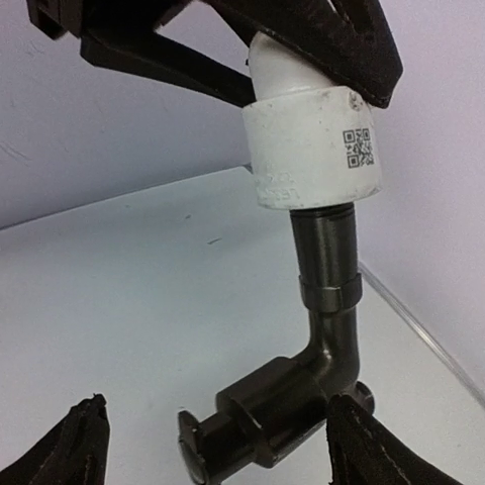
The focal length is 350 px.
- The short white cylinder fitting: still ahead of the fingertips after they advance 3.7 centimeters in the direction they face?
- No
- what sideways move puts the gripper in line with the short white cylinder fitting? Reply in plain English.
- Seen from the wrist camera, the short white cylinder fitting is offset from the fingertips by 2.0 centimeters to the right.
- Where does the short white cylinder fitting lie vertically with respect to the gripper's line of approach, according to the wrist camera? Reply in plain English.
- In the wrist view, the vertical jog that puts the tool tip in line with the short white cylinder fitting is 7.8 centimeters up.
